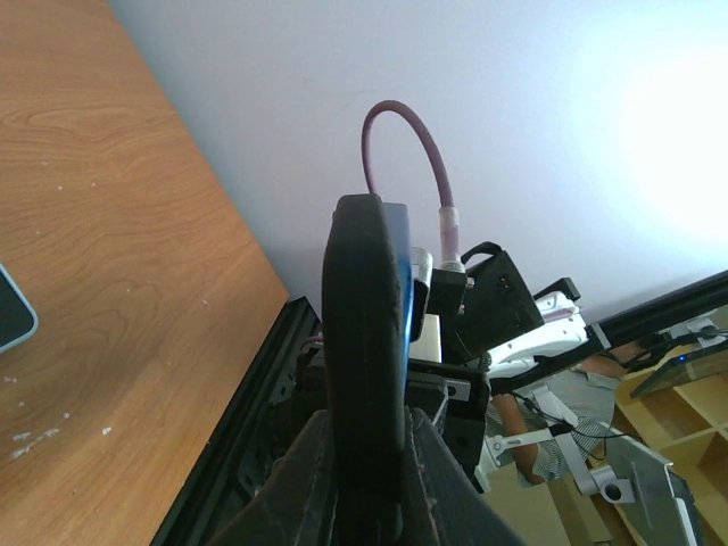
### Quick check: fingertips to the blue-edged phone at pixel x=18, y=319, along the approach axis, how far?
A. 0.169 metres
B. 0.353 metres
A.

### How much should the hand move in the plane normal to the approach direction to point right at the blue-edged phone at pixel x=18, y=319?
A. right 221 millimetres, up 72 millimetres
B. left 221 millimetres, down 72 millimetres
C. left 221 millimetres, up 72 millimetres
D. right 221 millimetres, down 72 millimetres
B.

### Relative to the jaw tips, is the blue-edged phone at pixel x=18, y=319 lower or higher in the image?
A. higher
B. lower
A.

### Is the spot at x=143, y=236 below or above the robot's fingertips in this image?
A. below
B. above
B.

